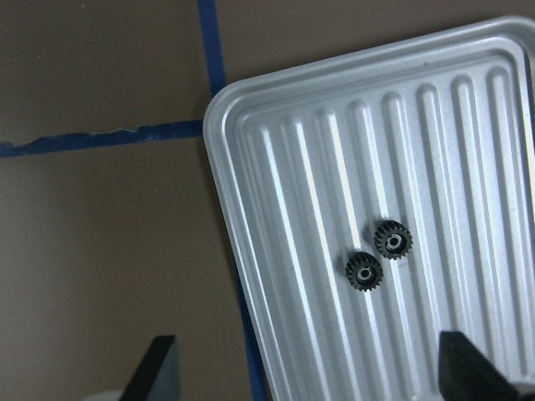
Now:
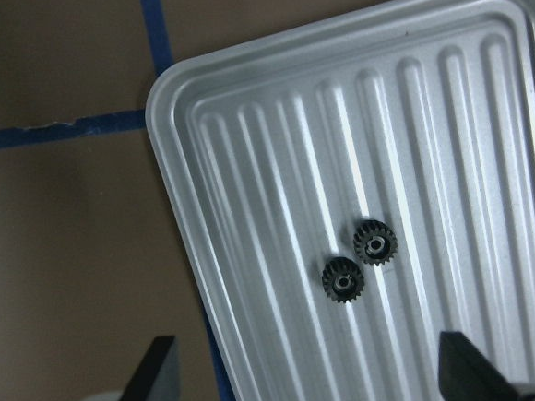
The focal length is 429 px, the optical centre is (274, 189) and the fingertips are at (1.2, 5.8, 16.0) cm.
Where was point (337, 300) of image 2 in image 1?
[359, 288]
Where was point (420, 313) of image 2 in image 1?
[428, 302]
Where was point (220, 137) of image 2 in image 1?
[264, 146]
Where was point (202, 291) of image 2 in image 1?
[242, 279]
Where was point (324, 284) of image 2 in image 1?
[348, 275]
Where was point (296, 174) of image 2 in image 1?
[327, 180]
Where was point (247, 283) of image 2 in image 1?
[280, 273]
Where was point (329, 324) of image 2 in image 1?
[350, 311]
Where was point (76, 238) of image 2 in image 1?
[131, 231]
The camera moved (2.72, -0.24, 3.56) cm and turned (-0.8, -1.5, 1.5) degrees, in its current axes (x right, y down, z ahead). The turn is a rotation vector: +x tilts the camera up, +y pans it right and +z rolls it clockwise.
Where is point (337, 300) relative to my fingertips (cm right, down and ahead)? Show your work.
Match in image 1: (359, 288)
Lens distortion: small
Without the rotation = (359, 288) rotated by (0.8, 1.5, -1.5) degrees = (373, 280)
Shift in x = 373 - 337 = 36 px
Pixels from centre = 373 - 274 = 99 px
Depth = (focal length * move right - pixels from centre * move ahead) / shift = (429 * 2.72 - 99 * 3.56) / 36 = (1166.88 - 352.44) / 36 = 814.44 / 36 = 22.6 cm
Right of the camera = (x - centre x) * depth / focal length = (337 - 274) * 22.6 / 429 = 3.3 cm
Down from the camera = (y - centre y) * depth / focal length = (300 - 189) * 22.6 / 429 = 5.8 cm
Offset = (right, down, depth) - fingertips = (3.3, 5.8, 22.6) - (1.2, 5.8, 16.0) = (2.1, 0.0, 6.6) cm
If I closed now, would that point be between the fingertips? no
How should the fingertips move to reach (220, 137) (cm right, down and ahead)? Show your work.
Match in image 1: (264, 146)
Lens distortion: small
Without the rotation = (264, 146) rotated by (0.8, 1.5, -1.5) degrees = (274, 140)
Shift in x = 274 - 220 = 54 px
Pixels from centre = 274 - 274 = 0 px
Depth = (focal length * move right - pixels from centre * move ahead) / shift = (429 * 2.72 - 0 * 3.56) / 54 = (1166.88 - 0) / 54 = 1166.88 / 54 = 21.6 cm
Right of the camera = (x - centre x) * depth / focal length = (220 - 274) * 21.6 / 429 = -2.7 cm
Down from the camera = (y - centre y) * depth / focal length = (137 - 189) * 21.6 / 429 = -2.6 cm
Offset = (right, down, depth) - fingertips = (-2.7, -2.6, 21.6) - (1.2, 5.8, 16.0) = (-3.9, -8.4, 5.6) cm
If I closed now, would that point be between the fingertips? no
